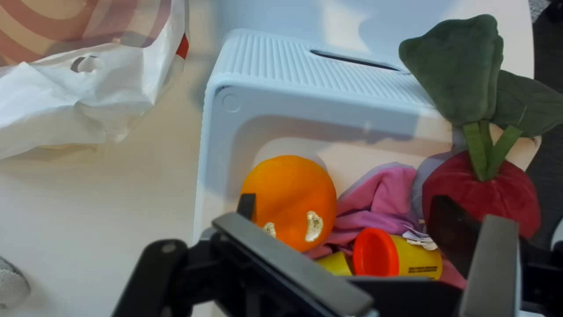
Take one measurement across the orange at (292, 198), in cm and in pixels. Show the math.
Physical size: about 8.3 cm
Edges: (251, 171), (333, 225)
Apparent size = sqrt((333 - 251)^2 + (225 - 171)^2) = 98 px
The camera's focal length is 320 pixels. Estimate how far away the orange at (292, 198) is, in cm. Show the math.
Distance from the camera = focal length * physical size / apparent size = 320 * 8.3 / 98 = 27.1 cm
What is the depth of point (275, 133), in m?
0.253
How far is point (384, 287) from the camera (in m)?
0.090
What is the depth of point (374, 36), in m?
0.370
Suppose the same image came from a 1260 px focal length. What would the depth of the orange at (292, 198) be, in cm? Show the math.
Distance from the camera = focal length * physical size / apparent size = 1260 * 8.3 / 98 = 106.7 cm
